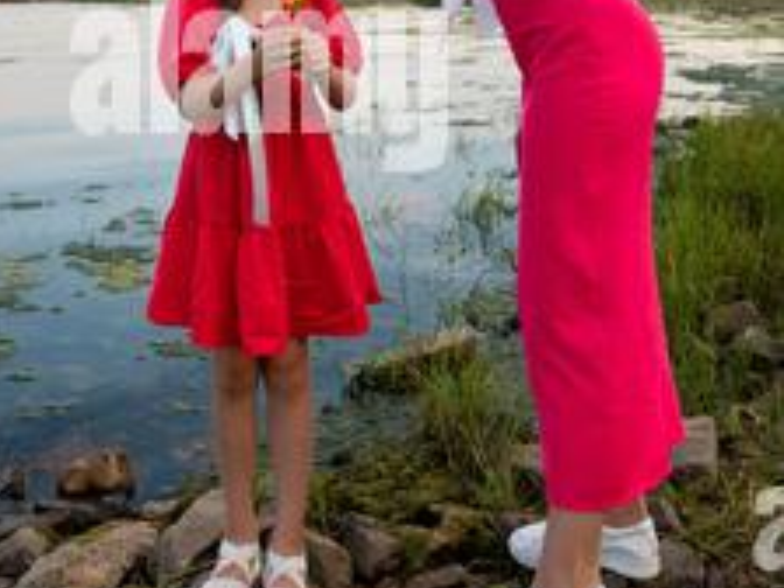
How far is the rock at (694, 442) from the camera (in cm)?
367.2
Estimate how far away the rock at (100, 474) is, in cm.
418.0
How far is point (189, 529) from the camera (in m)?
3.300
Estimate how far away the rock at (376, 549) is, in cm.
326.0
